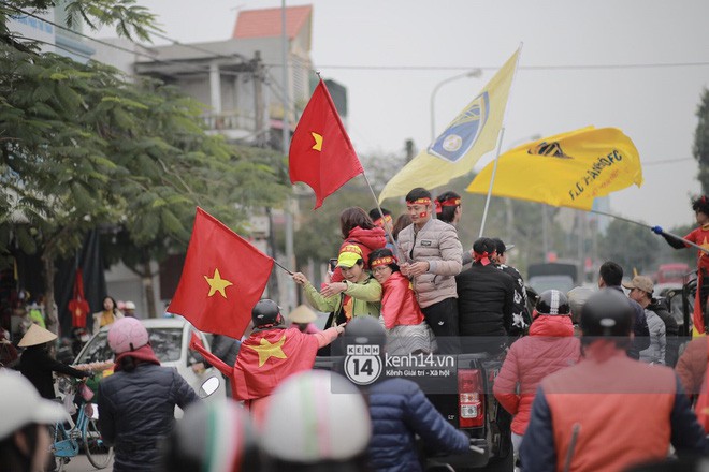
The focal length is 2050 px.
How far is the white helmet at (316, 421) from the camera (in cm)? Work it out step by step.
Edge pixels: (259, 429), (372, 429)
Physical size ≈ 33.3 cm
Apparent size = 372 - 259 = 113 px
Distance from the camera = focal length · physical size / apparent size = 2050 · 33.3 / 113 = 604.1 cm
